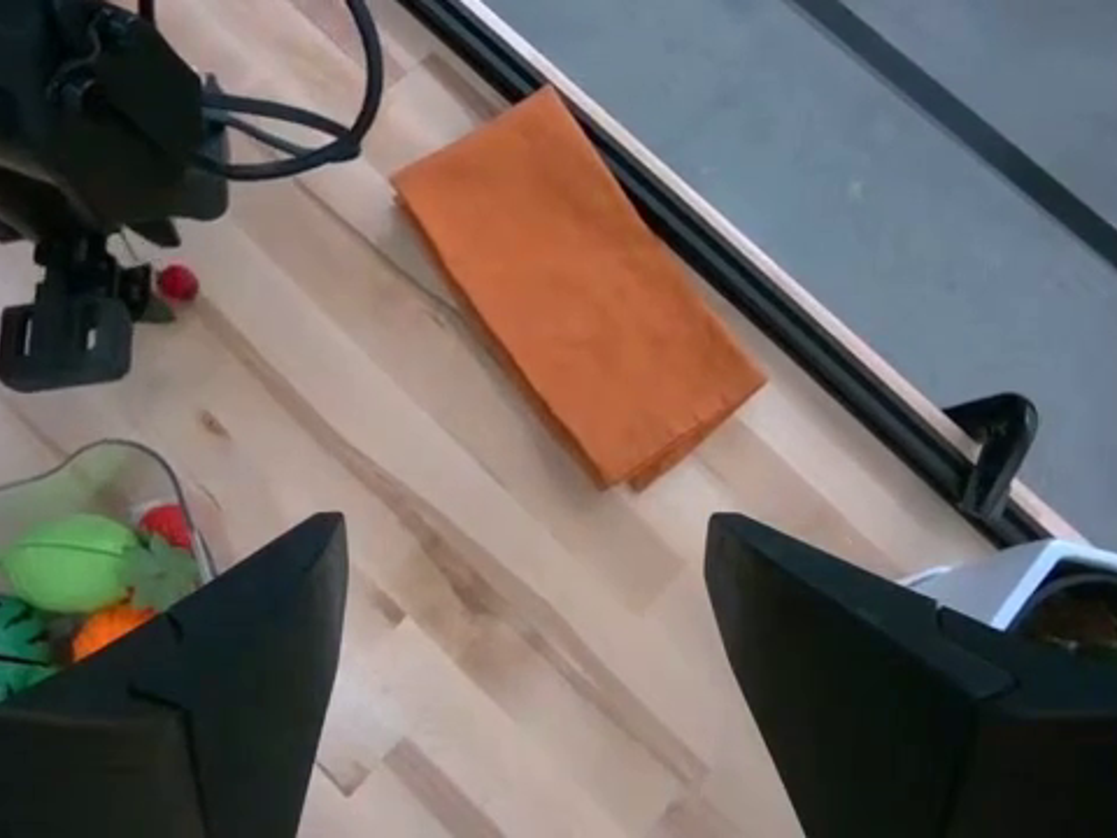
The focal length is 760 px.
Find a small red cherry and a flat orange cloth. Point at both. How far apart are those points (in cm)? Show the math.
Small red cherry: at (173, 287), depth: about 44.3 cm
Flat orange cloth: at (578, 280), depth: about 46.0 cm
Gap across the image: about 23.9 cm
Depth gap = 46.0 - 44.3 = 1.7 cm
Total distance = sqrt(gap across the image^2 + depth gap^2) = sqrt(23.9^2 + 1.7^2) = 24.0 cm
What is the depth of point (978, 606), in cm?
32.7
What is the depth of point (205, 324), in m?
0.45
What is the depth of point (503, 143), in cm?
46.1
